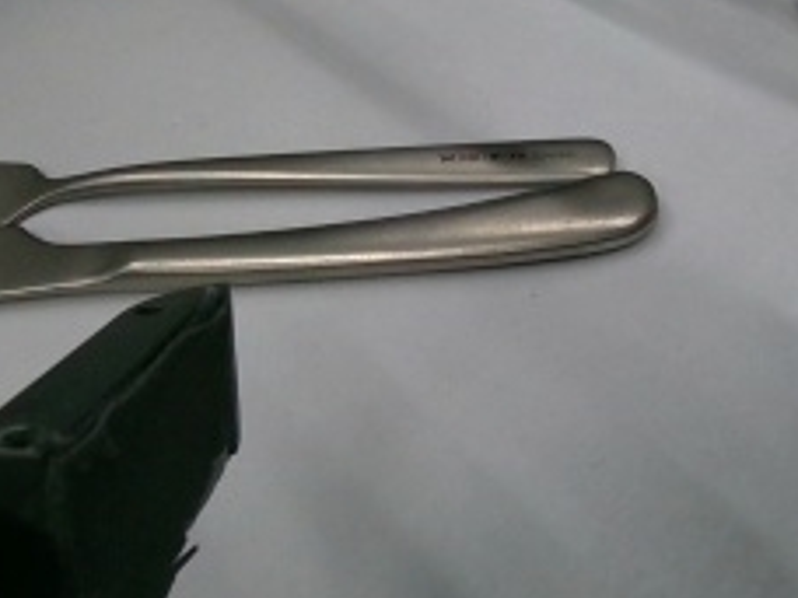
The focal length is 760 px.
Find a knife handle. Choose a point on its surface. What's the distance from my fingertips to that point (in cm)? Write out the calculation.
Where the fingertips would meet: at (539, 307), depth ~ 11.2 cm
Knife handle: at (575, 218), depth ~ 15.3 cm
Ahead = object depth - fingertip depth = 15.3 - 11.2 = 4.1 cm
Right of the fingertips ~ 1.1 cm
Down from the fingertips ~ -1.5 cm
Distance = sqrt(ahead**2 + right**2 + down**2) = sqrt(4.1**2 + 1.1**2 + (-1.5)**2) = 4.5 cm
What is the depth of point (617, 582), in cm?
11.3
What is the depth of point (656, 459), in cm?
12.5
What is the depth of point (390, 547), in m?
0.119
